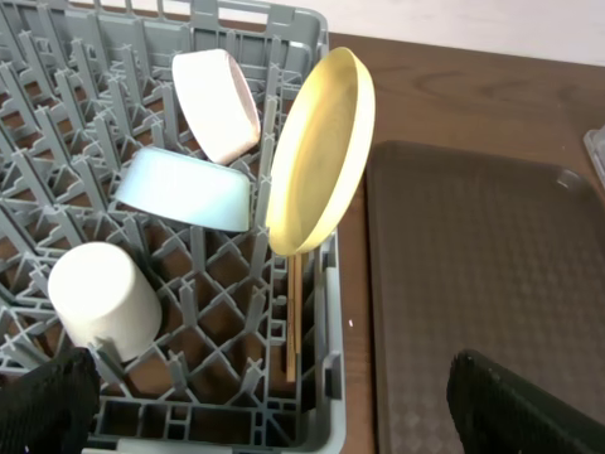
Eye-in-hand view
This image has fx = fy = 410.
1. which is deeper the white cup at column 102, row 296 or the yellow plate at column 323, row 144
The yellow plate is further.
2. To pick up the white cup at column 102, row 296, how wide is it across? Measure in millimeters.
Something like 64 mm.
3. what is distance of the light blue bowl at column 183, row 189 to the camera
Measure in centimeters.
31.2 cm.
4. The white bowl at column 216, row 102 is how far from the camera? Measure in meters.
Depth: 0.366 m.
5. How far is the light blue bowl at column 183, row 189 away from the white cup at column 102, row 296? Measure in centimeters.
They're about 9.6 cm apart.
